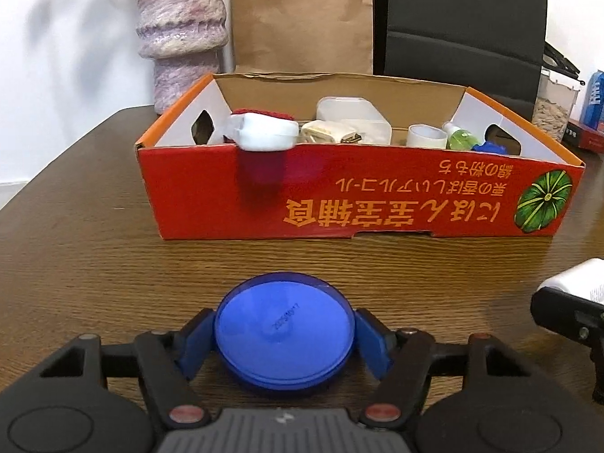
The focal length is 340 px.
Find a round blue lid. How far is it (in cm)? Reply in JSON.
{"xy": [284, 334], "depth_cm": 13.9}
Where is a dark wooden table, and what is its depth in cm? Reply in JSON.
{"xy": [76, 257], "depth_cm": 21.3}
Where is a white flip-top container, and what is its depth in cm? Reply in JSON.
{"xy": [263, 132], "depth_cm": 13.6}
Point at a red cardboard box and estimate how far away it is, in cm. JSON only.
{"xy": [359, 199], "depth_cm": 20.4}
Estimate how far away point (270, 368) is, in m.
0.13
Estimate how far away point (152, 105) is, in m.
0.53
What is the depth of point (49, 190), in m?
0.30
